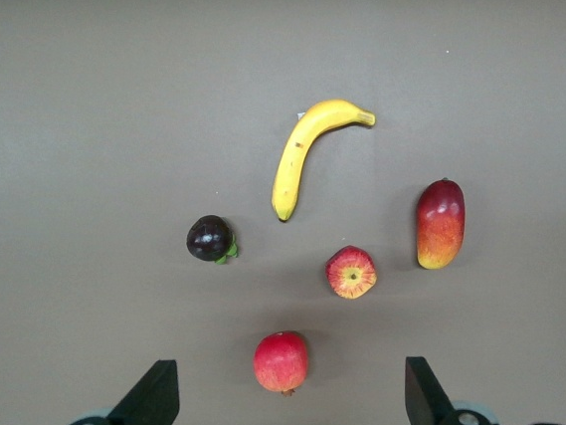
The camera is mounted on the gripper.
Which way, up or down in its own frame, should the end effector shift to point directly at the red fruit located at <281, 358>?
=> Down
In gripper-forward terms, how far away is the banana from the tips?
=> 14 in
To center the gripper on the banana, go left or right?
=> Right
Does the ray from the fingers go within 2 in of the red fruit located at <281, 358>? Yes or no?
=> No
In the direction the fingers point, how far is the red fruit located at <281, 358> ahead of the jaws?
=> 13 in
